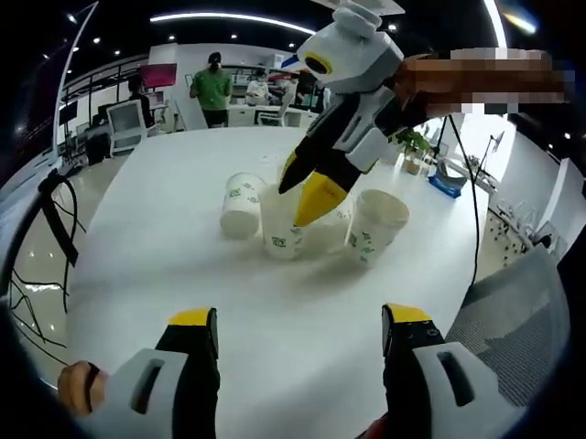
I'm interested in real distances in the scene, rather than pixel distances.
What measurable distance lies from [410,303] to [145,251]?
1.254 ft

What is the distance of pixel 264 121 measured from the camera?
2.513m

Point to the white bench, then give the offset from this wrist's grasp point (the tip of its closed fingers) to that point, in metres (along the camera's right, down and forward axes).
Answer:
[165, 265], offset (-0.172, 0.011, 0.080)

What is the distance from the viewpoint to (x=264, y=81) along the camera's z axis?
11.447 ft

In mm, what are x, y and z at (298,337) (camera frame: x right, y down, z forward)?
(0, 120, 168)

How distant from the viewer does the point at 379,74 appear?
10.7cm

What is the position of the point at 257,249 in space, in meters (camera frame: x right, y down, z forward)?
(-0.056, 0.042, 0.262)

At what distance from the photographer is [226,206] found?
9.82 inches

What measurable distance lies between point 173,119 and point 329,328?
392.6 centimetres

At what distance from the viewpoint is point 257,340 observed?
0.521 ft

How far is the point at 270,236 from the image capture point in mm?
228

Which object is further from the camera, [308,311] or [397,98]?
[308,311]

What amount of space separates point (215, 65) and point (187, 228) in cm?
250.2

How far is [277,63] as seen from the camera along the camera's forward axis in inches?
158.49

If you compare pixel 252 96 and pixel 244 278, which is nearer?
pixel 244 278

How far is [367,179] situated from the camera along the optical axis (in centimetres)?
56.2

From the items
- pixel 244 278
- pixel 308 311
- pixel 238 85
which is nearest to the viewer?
pixel 308 311

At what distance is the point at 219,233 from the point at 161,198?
18.1 cm
